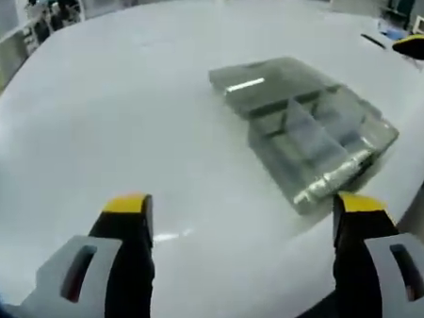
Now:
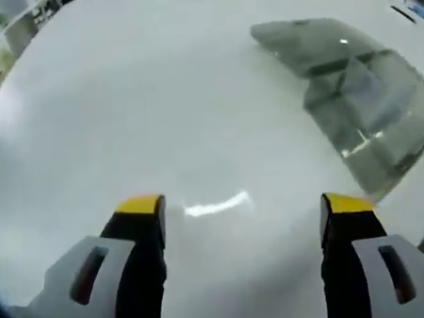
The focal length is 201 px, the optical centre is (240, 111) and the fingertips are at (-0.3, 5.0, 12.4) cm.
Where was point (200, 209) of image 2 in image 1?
[159, 235]
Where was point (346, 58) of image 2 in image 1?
[286, 99]
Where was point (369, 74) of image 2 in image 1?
[306, 113]
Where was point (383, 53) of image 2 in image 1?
[331, 89]
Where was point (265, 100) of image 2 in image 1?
[215, 139]
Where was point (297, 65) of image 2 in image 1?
[240, 108]
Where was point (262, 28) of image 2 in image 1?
[218, 73]
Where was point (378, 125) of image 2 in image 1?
[316, 158]
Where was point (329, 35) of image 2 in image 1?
[278, 76]
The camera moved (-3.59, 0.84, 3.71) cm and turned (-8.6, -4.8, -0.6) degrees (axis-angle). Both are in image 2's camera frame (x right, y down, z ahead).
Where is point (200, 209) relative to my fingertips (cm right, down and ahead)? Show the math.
Same point in image 1: (159, 235)
Lens distortion: too large to triangulate
Depth by eye: about 13.5 cm
Right of the camera: about -3.0 cm
Down from the camera: about 7.3 cm
From the fingertips = (right, down, depth) - fingertips = (-3.0, 7.3, 13.5) - (-0.3, 5.0, 12.4) = (-2.7, 2.3, 1.1) cm
If I closed now, would that point be between the fingertips? no
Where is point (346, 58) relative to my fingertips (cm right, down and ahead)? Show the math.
Same point in image 1: (286, 99)
Lens distortion: too large to triangulate
Depth by eye: about 18.4 cm
Right of the camera: about 11.1 cm
Down from the camera: about -5.6 cm
From the fingertips = (right, down, depth) - fingertips = (11.1, -5.6, 18.4) - (-0.3, 5.0, 12.4) = (11.4, -10.6, 6.0) cm
If I closed now, would that point be between the fingertips? no
